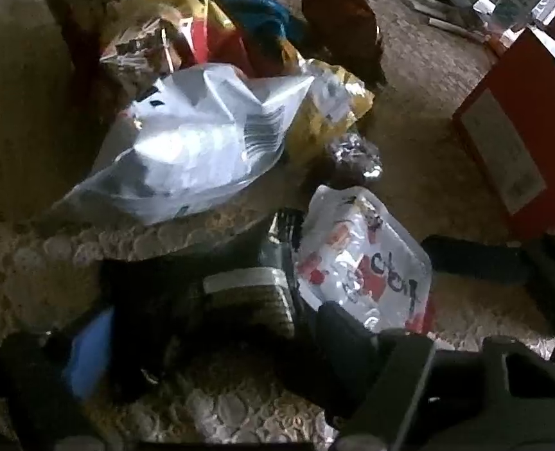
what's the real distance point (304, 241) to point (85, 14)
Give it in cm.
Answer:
13.4 cm.
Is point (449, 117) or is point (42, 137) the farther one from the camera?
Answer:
Point (449, 117).
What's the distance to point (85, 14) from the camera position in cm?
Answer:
18.1 cm.
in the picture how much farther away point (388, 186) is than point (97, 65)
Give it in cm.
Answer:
10.5 cm.
